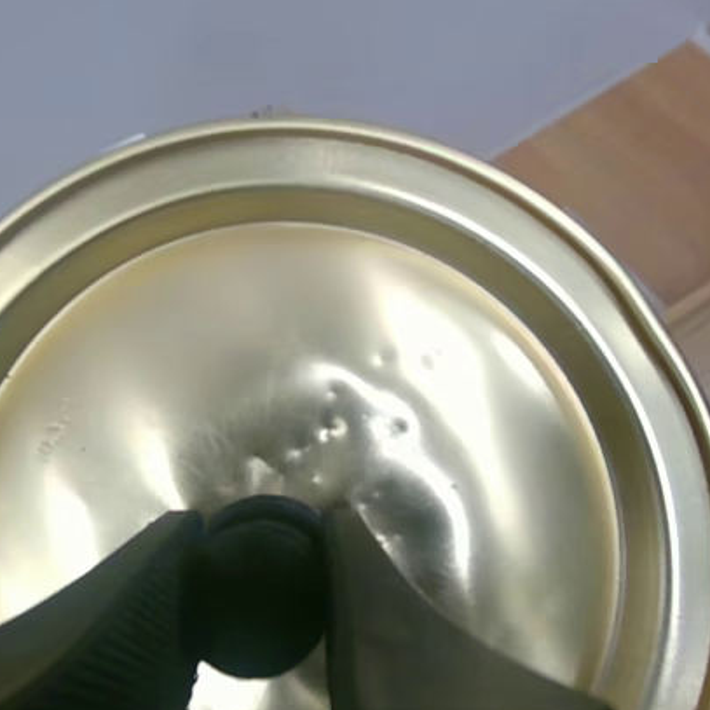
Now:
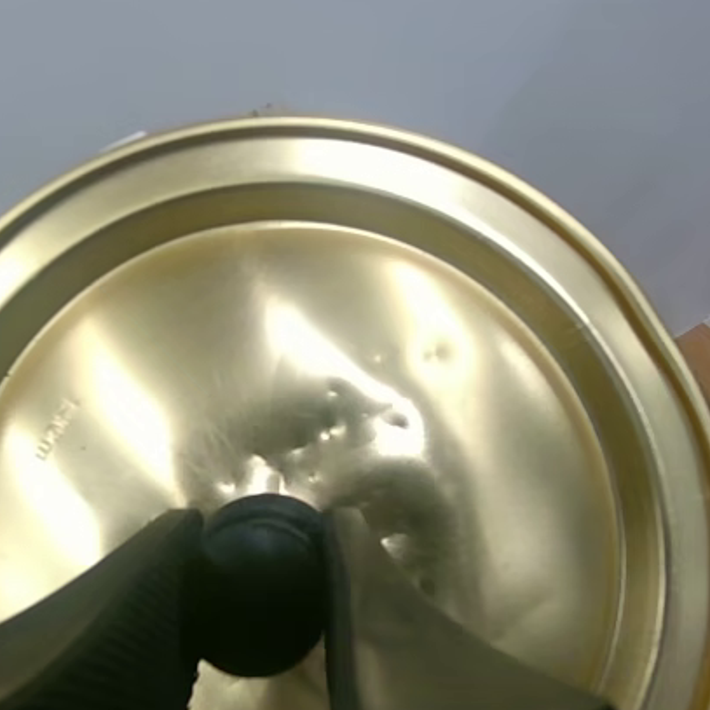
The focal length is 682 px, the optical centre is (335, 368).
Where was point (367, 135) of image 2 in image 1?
moved
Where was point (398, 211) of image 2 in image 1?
moved
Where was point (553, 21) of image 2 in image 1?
out of view
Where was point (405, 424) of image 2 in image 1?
moved
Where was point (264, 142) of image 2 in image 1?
moved
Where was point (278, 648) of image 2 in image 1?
moved
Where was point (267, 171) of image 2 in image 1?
moved
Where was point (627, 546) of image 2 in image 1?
moved
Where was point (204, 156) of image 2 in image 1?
moved
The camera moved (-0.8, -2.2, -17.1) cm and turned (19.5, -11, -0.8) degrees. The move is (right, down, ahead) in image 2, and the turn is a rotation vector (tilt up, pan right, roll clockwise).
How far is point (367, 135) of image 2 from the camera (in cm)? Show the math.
In image 1: it moved, so can't triangulate
Depth ≈ 13.4 cm
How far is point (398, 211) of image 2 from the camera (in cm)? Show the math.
In image 1: it moved, so can't triangulate
Depth ≈ 13.7 cm
